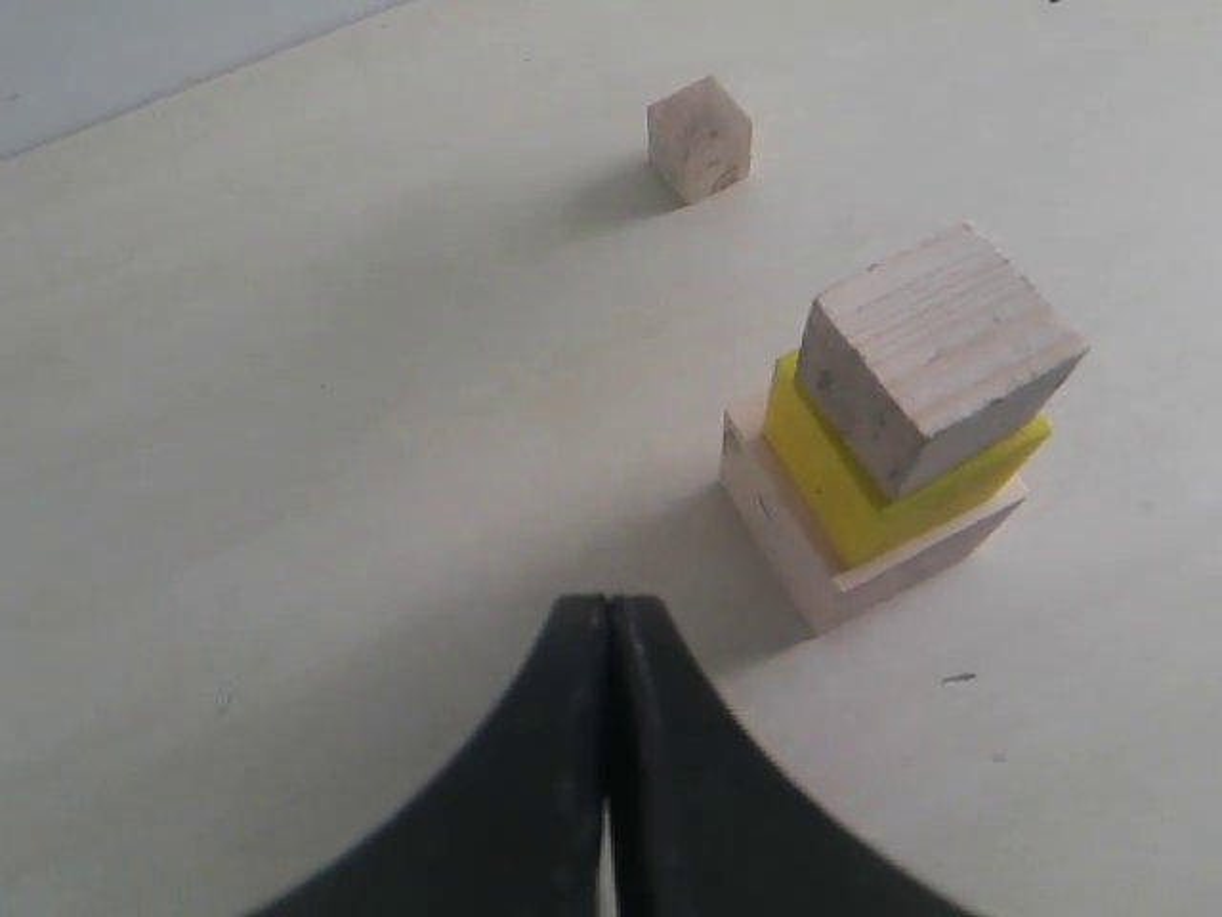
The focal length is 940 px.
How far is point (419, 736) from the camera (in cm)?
39.6
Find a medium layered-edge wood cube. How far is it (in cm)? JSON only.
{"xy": [829, 593], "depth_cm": 34.3}
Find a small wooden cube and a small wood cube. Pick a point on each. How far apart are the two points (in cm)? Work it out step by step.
Small wooden cube: pixel (697, 125), depth ≈ 47.1 cm
Small wood cube: pixel (936, 352), depth ≈ 24.3 cm
Offset across the image ≈ 13.5 cm
Depth offset = 47.1 - 24.3 = 22.8 cm
Total distance = √(offset across the image² + depth offset²) = √(13.5² + 22.8²) = 26.5 cm
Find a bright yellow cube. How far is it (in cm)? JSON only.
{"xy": [867, 524], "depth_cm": 28.9}
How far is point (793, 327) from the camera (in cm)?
46.5
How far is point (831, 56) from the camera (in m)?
0.540
